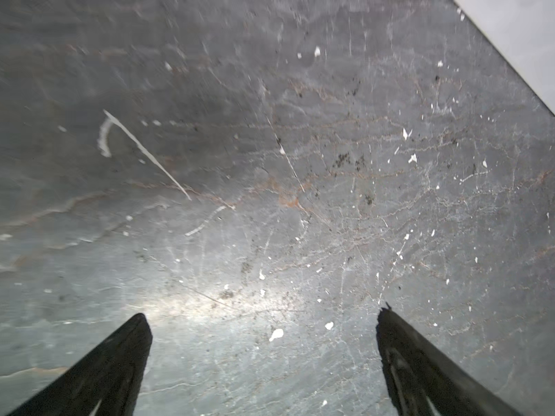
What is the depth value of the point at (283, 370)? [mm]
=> Somewhere near 203 mm.
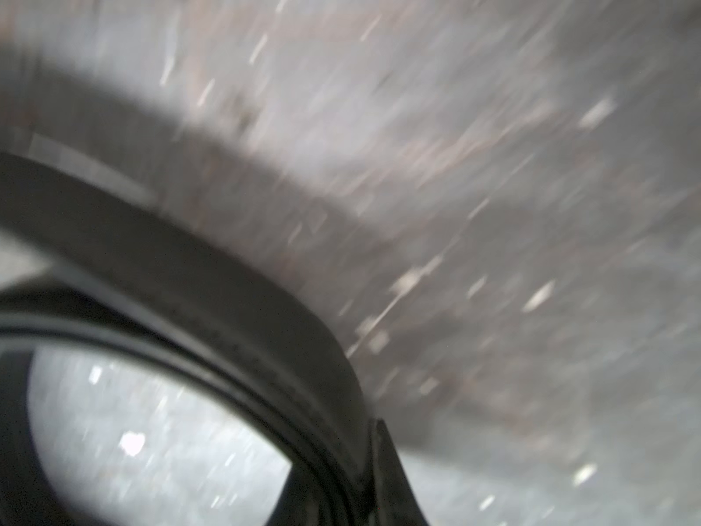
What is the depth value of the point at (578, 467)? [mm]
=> Somewhere near 95 mm.
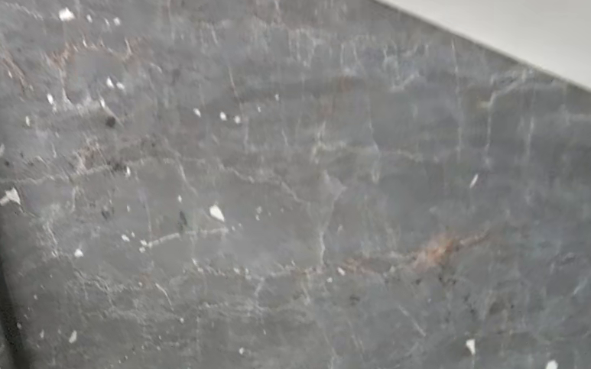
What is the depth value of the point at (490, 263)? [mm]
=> Somewhere near 335 mm.
